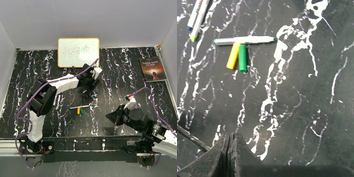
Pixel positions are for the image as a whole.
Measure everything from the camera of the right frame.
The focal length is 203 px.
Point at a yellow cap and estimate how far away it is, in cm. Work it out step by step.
Pixel: (233, 56)
Endpoints: (230, 68), (237, 43)
Size in pixels = √((237 - 230)² + (68 - 43)²) = 26 px
Real size ≈ 4.1 cm
Distance from the camera = focal length × real size / size in pixels = 203 × 4.1 / 26 = 32.0 cm
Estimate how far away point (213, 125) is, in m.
0.35
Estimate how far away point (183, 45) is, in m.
0.44
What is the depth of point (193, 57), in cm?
41.2
